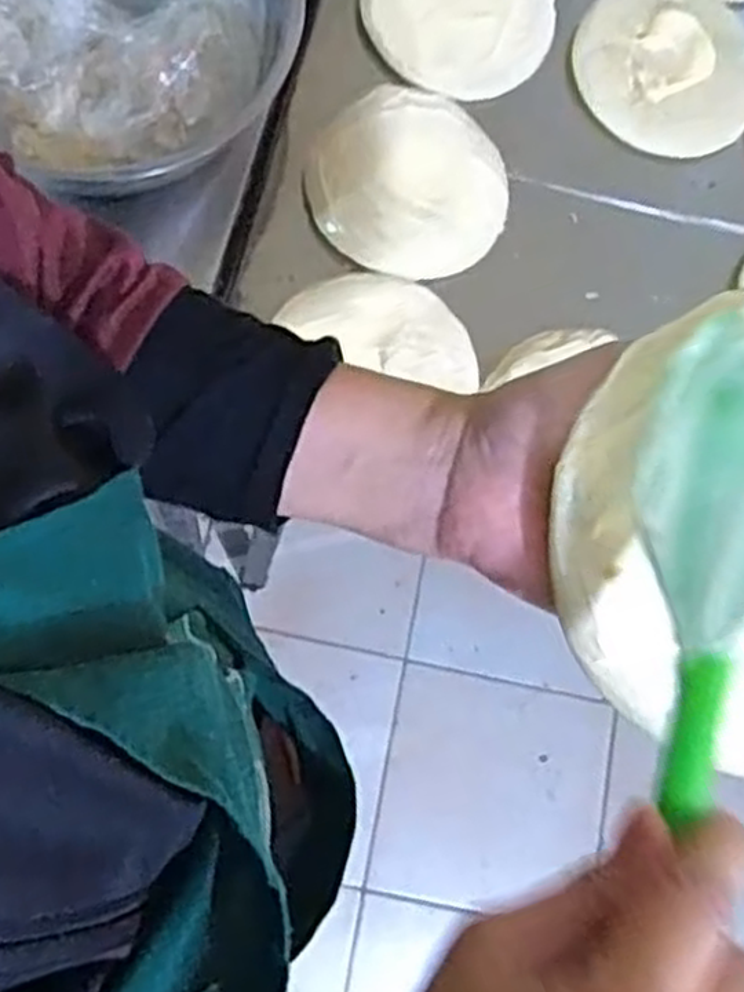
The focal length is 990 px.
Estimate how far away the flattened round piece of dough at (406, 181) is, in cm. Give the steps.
Opposite edges: (303, 181), (508, 181)
Physical size ~ 14.8 cm
Size in the image = 508 - 303 = 205 px
Depth = focal length * physical size / size in the image = 990 * 14.8 / 205 = 71.5 cm
